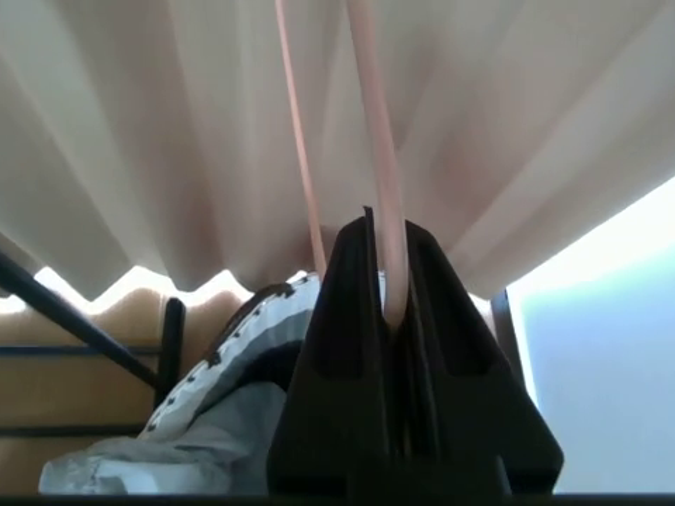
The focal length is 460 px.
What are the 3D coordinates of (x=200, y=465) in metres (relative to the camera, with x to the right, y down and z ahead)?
(-0.173, 0.269, 0.579)

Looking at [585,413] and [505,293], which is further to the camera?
[505,293]

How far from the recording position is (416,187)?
775mm

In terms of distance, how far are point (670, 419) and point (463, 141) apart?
1.776 feet

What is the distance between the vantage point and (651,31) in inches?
19.64

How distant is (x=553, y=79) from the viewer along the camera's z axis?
0.554 m

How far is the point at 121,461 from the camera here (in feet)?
1.596

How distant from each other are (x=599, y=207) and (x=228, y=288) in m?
0.770

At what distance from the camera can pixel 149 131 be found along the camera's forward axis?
0.569 m

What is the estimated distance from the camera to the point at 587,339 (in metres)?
0.870

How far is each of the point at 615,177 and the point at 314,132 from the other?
484 millimetres

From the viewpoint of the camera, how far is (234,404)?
31.15 inches

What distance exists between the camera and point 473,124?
62.4cm

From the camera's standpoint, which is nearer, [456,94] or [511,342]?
[456,94]

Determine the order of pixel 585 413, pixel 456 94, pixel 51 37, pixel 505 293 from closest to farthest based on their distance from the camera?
1. pixel 51 37
2. pixel 456 94
3. pixel 585 413
4. pixel 505 293

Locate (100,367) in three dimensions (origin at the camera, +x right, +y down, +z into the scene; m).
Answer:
(-0.483, 0.234, 0.941)

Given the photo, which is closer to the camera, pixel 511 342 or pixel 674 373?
pixel 674 373

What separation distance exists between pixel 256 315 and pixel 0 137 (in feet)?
1.214

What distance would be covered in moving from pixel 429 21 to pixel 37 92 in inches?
16.26

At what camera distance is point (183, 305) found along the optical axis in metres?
1.020

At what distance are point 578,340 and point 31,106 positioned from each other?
37.80 inches

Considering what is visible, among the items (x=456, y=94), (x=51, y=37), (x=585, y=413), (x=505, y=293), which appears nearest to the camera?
(x=51, y=37)

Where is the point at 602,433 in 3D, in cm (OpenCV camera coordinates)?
(49.1, 33.5, 82.6)
